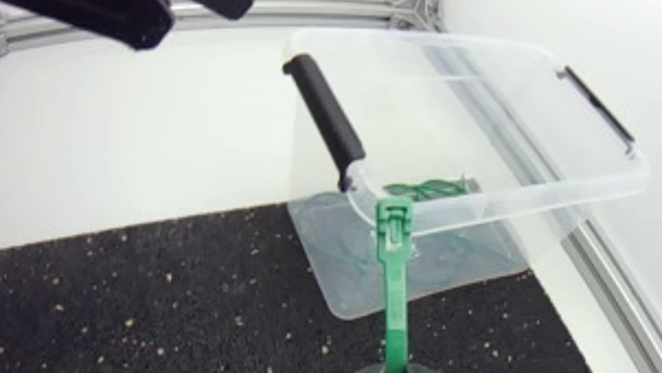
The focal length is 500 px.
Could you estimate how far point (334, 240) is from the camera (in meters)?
0.38

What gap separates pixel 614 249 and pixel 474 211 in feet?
1.15

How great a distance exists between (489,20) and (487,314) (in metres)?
0.46

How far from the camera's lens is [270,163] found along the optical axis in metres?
0.53

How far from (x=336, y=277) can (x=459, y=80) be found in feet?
0.72

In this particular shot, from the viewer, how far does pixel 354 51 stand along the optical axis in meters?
0.39

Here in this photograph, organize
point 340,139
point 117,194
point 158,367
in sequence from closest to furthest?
1. point 340,139
2. point 158,367
3. point 117,194

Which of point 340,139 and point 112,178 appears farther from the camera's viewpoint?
point 112,178

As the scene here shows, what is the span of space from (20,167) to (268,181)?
0.893 feet

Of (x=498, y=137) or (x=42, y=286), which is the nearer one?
(x=42, y=286)

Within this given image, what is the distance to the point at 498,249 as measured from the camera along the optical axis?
1.378 feet

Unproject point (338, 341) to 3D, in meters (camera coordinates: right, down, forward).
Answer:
(0.005, 0.127, 0.397)

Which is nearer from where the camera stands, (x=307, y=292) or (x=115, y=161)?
(x=307, y=292)

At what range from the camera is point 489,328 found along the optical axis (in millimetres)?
436

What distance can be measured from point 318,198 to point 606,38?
0.40m

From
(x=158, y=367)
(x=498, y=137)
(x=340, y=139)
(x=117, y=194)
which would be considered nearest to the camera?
(x=340, y=139)

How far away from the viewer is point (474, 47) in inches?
17.14

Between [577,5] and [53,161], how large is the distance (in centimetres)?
63.0

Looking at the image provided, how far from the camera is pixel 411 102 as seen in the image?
459 millimetres

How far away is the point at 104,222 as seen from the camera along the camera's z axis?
0.43 metres

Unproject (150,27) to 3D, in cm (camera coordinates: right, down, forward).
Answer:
(-3.9, -3.4, 9.8)

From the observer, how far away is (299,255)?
44.8 cm

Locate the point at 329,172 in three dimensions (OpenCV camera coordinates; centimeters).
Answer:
(-0.1, -1.0, 35.6)
